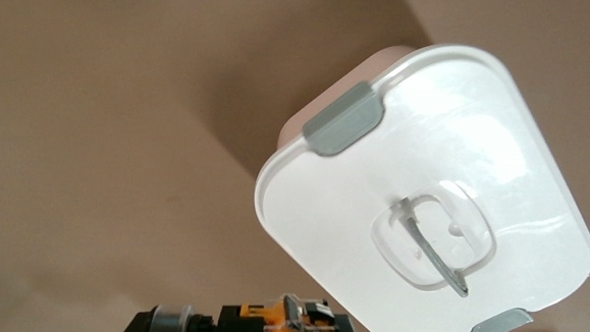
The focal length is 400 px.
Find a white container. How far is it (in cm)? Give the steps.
Position in the image: (419, 197)
Edge pixels: (300, 264), (544, 142)
Size in pixels = sqrt((544 - 300)^2 + (264 - 142)^2) = 273 px
Physical size ≈ 23.6 cm
Distance from the camera = focal length * physical size / size in pixels = 400 * 23.6 / 273 = 34.6 cm
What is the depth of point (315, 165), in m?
0.330
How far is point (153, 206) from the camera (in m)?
0.538
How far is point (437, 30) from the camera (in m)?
0.421
